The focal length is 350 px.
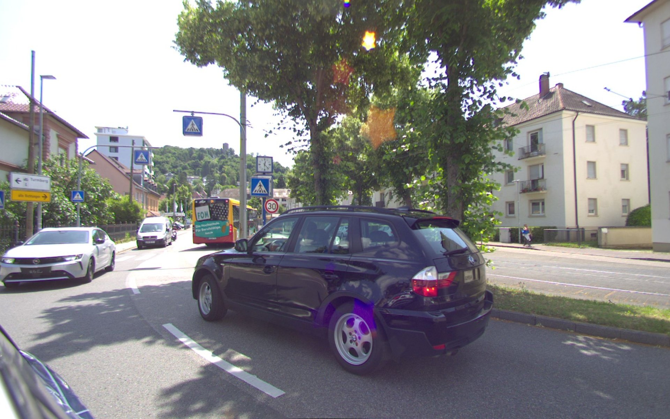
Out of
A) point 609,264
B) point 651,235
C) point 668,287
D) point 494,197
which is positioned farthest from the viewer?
point 651,235

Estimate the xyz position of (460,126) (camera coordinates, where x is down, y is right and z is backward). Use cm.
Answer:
(-163, 269, -714)

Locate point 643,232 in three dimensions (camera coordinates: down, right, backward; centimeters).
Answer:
(155, 2106, -2335)

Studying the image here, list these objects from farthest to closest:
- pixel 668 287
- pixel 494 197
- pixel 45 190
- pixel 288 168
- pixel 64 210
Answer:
pixel 288 168, pixel 64 210, pixel 45 190, pixel 668 287, pixel 494 197

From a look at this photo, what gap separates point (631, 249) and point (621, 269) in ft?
45.8

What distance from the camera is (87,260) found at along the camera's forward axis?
30.0ft

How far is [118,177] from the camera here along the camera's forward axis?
177 ft

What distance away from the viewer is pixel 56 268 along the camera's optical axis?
335 inches

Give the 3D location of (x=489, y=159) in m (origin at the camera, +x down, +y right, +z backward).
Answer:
(-1.01, 3.41, -7.42)

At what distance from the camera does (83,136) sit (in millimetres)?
27985

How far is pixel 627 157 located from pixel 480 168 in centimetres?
3117

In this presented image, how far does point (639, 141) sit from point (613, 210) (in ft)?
22.4

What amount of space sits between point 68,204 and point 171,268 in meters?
13.8

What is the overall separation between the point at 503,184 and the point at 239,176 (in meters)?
11.9

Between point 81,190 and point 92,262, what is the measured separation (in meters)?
16.6

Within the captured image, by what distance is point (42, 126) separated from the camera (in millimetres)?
23168

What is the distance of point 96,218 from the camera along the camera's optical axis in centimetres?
2288

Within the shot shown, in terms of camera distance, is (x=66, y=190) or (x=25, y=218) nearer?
(x=25, y=218)

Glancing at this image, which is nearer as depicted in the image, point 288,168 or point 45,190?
point 45,190

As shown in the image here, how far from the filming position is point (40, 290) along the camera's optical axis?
8034mm

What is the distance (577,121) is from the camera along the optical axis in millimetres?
27743

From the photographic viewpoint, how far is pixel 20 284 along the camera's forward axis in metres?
8.78
